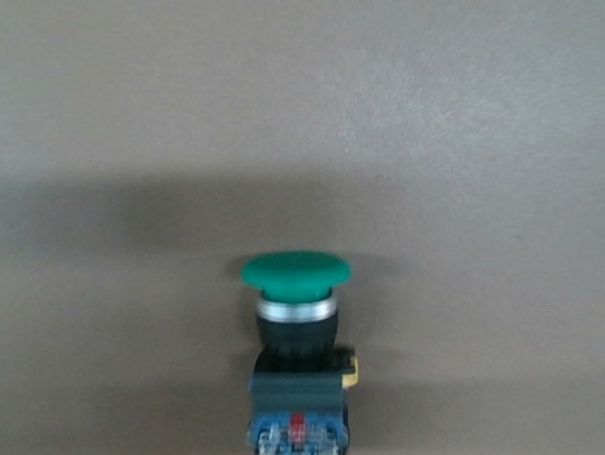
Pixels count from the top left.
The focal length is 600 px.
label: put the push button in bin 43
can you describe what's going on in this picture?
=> a push button with a rounded green top, a silver ring and a dark body sits against a plain brownish-grey surface. its lower part has a bit of yellow on the side and some blue and red near the bottom edge of the photo. soft shadows fall across the surface, and the picture is a little blurry.
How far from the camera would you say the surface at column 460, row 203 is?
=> 21.6cm
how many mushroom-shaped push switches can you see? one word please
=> one
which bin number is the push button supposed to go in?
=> it should go in bin 43.
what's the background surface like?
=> a plain, brownish-grey surface
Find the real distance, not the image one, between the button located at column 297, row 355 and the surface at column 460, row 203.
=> 7.9cm
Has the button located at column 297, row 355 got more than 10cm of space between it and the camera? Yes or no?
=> yes
